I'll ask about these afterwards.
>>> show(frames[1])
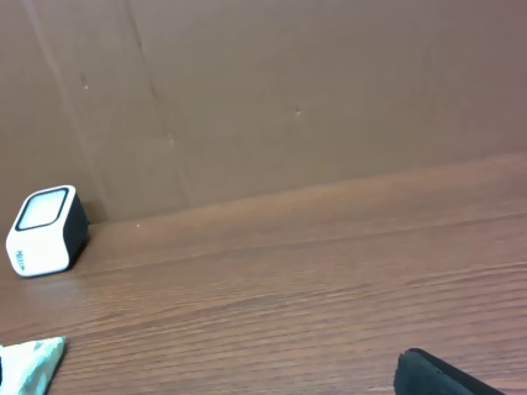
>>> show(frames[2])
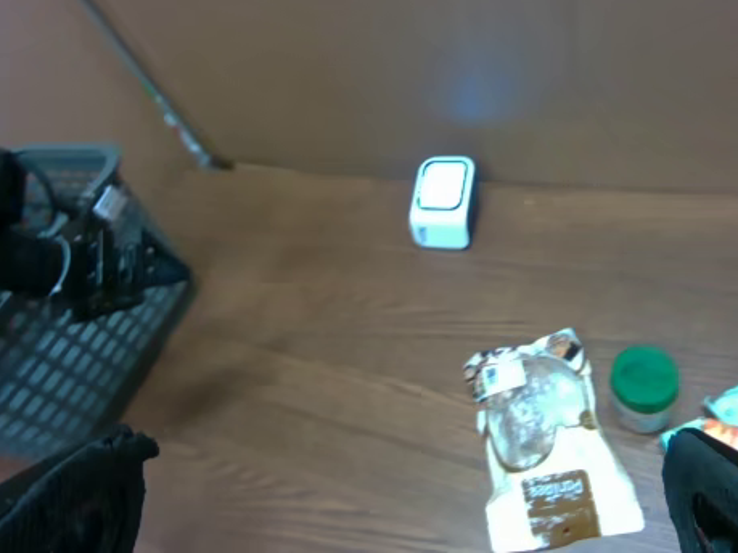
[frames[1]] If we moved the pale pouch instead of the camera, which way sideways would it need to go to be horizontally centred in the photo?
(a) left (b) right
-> b
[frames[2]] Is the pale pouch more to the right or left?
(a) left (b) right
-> b
